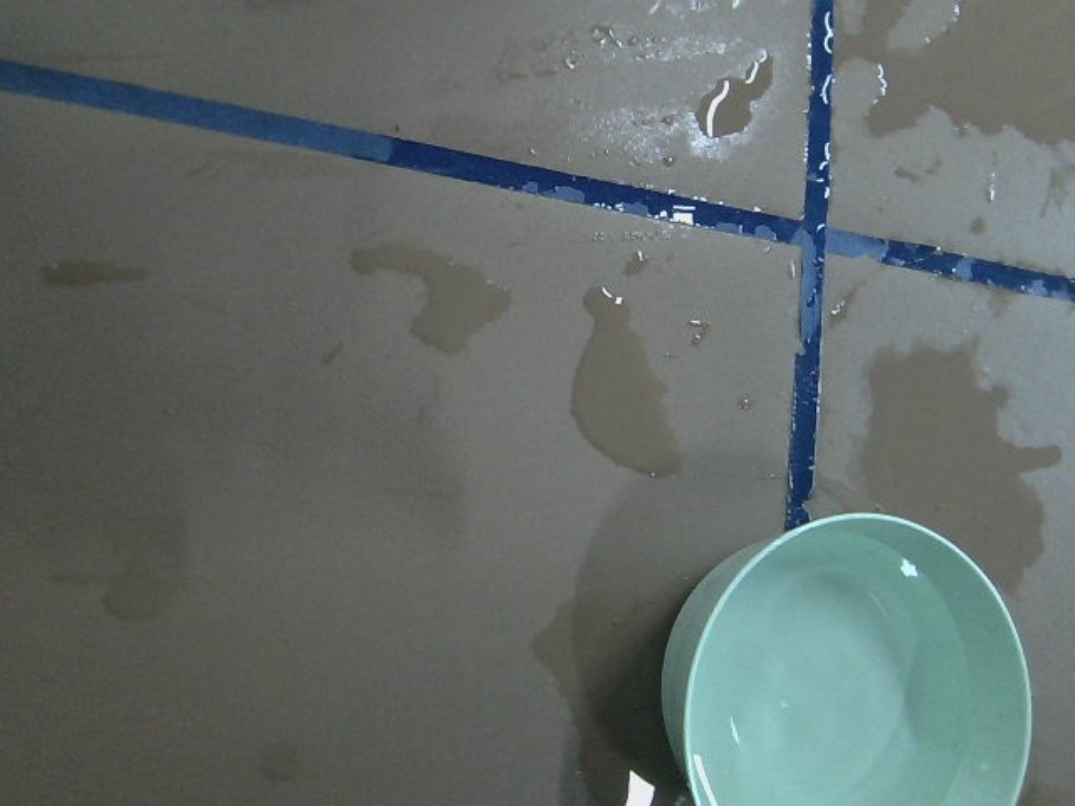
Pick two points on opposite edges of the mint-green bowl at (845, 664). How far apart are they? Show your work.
Real size ≈ 11.0 cm
Edges: (665, 659), (1023, 659)
Size in the image = 1023 − 665 = 358 px
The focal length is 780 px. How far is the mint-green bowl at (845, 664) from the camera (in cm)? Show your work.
Depth = focal length × real size / size in the image = 780 × 11.0 / 358 = 24.0 cm
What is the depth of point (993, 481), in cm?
29.4
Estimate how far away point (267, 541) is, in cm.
22.6
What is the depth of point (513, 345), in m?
0.249
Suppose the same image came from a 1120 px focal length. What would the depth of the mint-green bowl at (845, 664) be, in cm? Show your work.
Depth = focal length × real size / size in the image = 1120 × 11.0 / 358 = 34.4 cm
